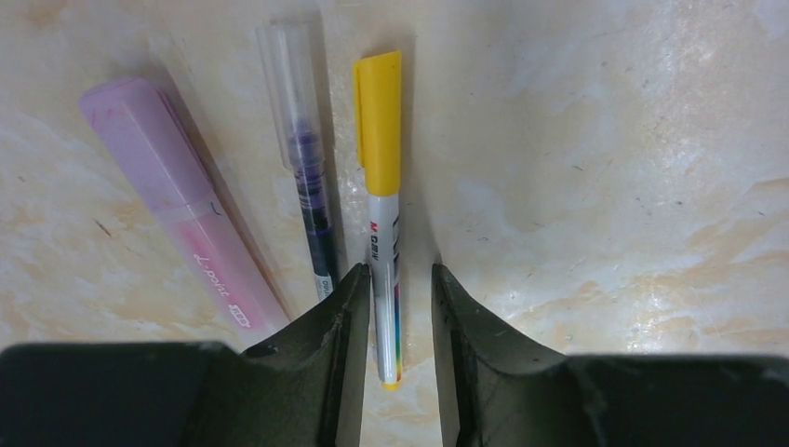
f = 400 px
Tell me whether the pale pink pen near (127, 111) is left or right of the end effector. For the pale pink pen, it's left.
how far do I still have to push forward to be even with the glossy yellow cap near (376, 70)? Close to 16 mm.
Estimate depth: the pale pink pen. About 117 mm from the camera.
